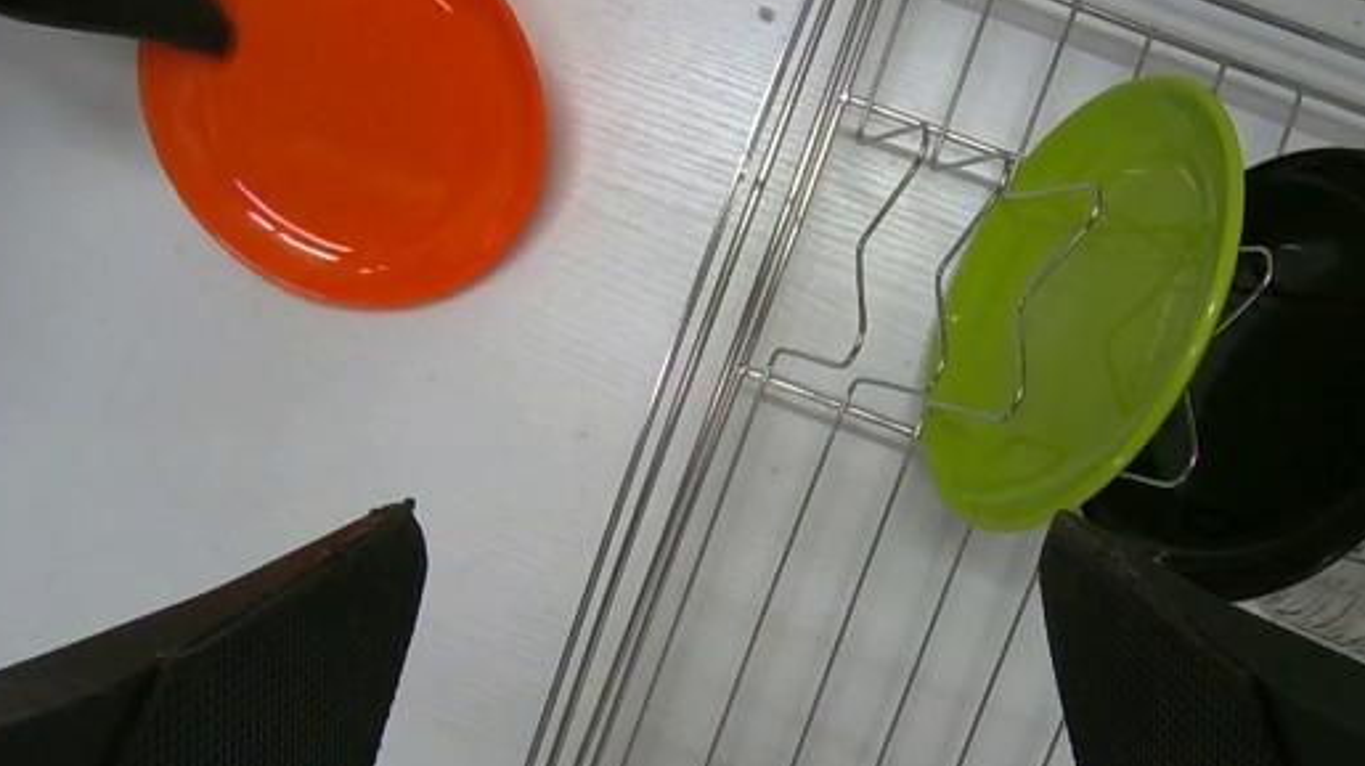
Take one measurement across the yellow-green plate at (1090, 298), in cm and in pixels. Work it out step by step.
Actual size ≈ 14.5 cm
Edges: (961, 516), (1203, 86)
Size in pixels = √((1203 - 961)² + (516 - 86)²) = 493 px
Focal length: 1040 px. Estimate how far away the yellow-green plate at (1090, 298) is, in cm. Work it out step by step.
Distance from the camera = focal length × actual size / size in pixels = 1040 × 14.5 / 493 = 30.6 cm
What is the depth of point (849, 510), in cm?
41.3
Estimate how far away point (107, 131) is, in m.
0.418
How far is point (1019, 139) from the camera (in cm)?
40.5
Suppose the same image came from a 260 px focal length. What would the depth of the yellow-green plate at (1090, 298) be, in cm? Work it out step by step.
Distance from the camera = focal length × actual size / size in pixels = 260 × 14.5 / 493 = 7.6 cm
